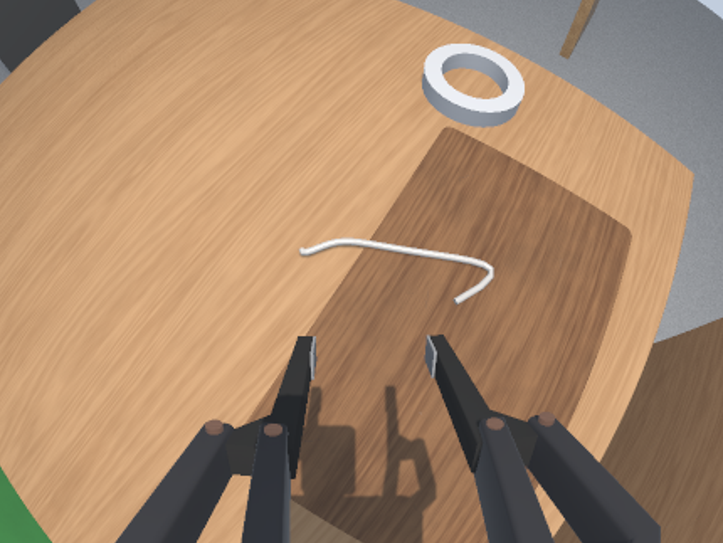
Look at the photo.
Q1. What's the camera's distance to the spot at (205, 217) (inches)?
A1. About 13.8 inches.

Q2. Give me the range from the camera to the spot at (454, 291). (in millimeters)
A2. About 325 millimeters.

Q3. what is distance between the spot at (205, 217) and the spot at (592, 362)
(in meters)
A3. About 0.374 meters.

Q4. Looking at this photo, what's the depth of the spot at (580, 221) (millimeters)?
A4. About 349 millimeters.

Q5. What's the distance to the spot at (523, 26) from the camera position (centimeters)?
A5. About 180.3 centimeters.

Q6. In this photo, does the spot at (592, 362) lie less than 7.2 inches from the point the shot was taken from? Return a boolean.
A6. False

